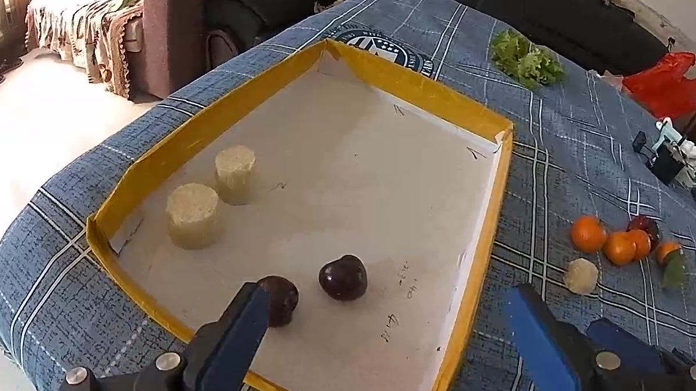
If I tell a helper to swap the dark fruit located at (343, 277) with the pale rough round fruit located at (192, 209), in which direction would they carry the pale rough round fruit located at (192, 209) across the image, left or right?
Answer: right
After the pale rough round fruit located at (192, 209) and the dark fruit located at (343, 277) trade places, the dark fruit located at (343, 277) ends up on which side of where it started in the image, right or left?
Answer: left
